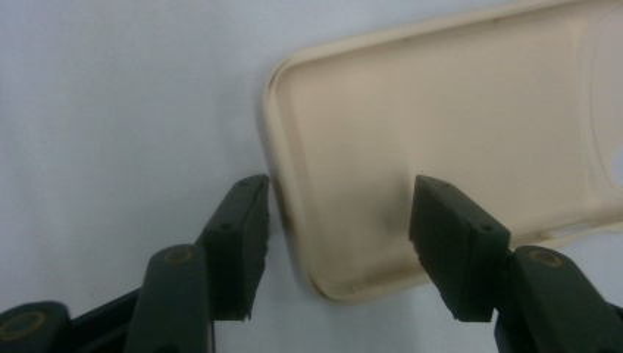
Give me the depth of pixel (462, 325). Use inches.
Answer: 4.8 inches
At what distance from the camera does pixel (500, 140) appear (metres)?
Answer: 0.116 metres
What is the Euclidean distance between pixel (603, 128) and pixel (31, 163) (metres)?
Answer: 0.200 metres
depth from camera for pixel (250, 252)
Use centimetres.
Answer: 7.1 centimetres
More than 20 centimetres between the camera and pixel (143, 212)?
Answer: no
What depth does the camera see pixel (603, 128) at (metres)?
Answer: 0.120 metres
